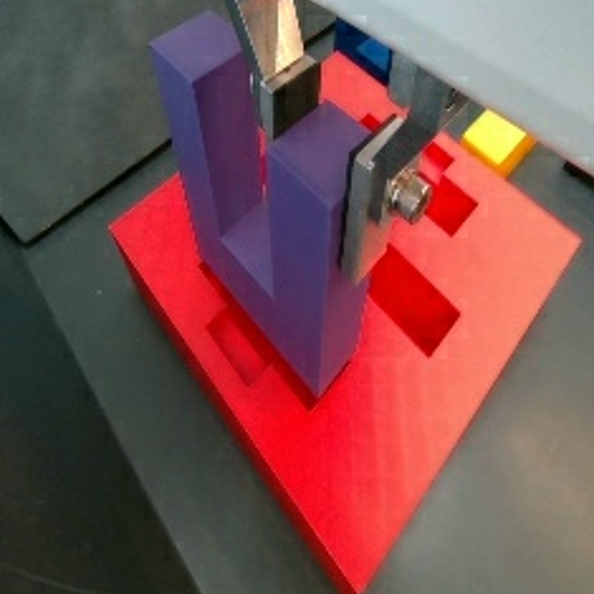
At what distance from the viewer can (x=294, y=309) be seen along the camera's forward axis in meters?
0.168

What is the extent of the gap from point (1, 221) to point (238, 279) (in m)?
0.253

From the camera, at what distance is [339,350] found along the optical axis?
183 millimetres

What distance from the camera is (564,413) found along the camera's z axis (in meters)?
0.269

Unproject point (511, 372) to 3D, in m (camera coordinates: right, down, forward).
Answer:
(0.155, 0.041, 0.282)

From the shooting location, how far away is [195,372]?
0.259 metres

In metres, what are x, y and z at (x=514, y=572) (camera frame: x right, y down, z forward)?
(0.127, 0.121, 0.228)

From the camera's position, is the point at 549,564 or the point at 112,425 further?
the point at 112,425

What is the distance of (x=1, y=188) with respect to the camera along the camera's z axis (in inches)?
12.43

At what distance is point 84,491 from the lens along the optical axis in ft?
0.656

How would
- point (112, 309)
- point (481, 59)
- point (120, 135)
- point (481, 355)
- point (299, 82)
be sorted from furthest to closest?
point (120, 135), point (112, 309), point (481, 355), point (299, 82), point (481, 59)

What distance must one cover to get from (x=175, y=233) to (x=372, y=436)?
16.1cm

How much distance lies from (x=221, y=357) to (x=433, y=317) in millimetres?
140

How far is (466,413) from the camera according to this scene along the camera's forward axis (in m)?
0.214

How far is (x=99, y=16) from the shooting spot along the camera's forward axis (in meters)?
0.342

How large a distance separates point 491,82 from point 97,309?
30.6 cm

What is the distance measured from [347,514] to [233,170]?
0.135m

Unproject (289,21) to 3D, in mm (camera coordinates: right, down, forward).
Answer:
(-2, -66, 126)

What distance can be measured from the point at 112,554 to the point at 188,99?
161 millimetres

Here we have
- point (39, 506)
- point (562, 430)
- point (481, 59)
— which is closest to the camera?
point (481, 59)

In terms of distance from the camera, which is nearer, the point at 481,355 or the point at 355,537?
the point at 355,537

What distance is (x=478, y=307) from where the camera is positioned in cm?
24.3
